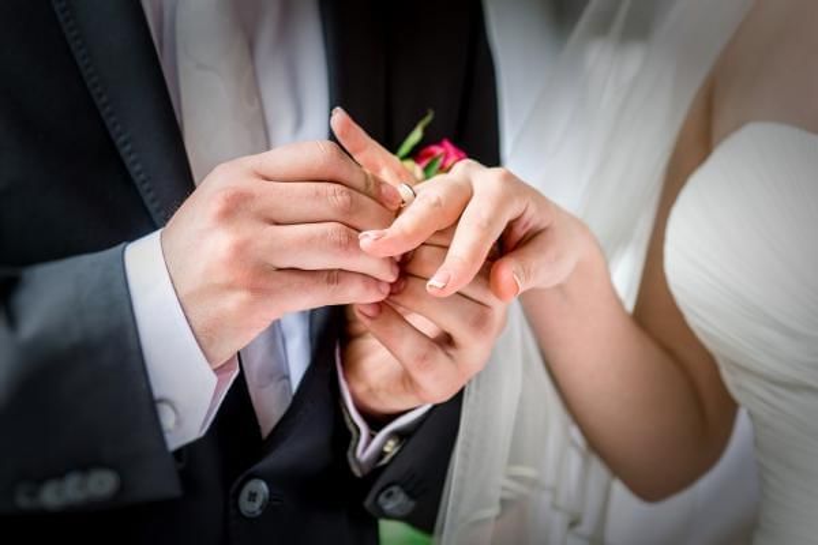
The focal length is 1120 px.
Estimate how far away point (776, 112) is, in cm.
91.6
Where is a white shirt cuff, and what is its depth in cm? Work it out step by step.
Position in the image: (172, 348)
Opposite edges: (139, 239), (199, 435)
Size in pixels = √((199 - 139)² + (435 - 239)²) = 205 px
Actual size ≈ 12.0 cm
Depth = focal length × actual size / size in pixels = 1120 × 12.0 / 205 = 65.6 cm
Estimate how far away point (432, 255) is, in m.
0.685
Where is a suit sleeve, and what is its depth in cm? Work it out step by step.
Position in the image: (417, 470)
Opposite edges: (393, 518), (461, 393)
Size in pixels = √((461 - 393)² + (518 - 393)²) = 142 px
Actual size ≈ 10.3 cm
Depth = focal length × actual size / size in pixels = 1120 × 10.3 / 142 = 81.2 cm
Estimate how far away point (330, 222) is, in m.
0.638
